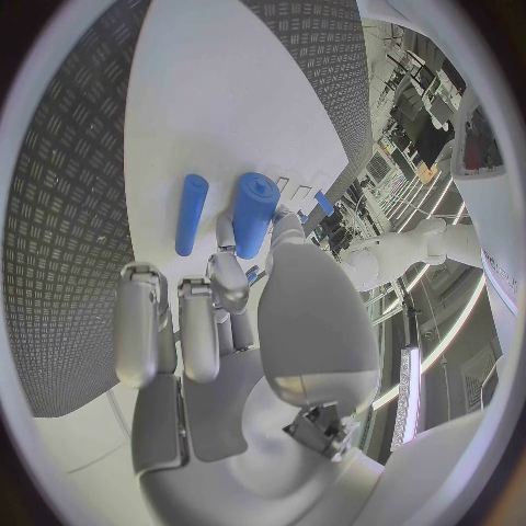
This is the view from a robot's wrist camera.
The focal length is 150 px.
Query: Find the distance between the thinner blue cylinder seen at x=192, y=214 and the camera. Answer in metres.
Result: 0.078
Query: Please, the length of the thinner blue cylinder seen at x=192, y=214? Answer in metres.
Result: 0.048
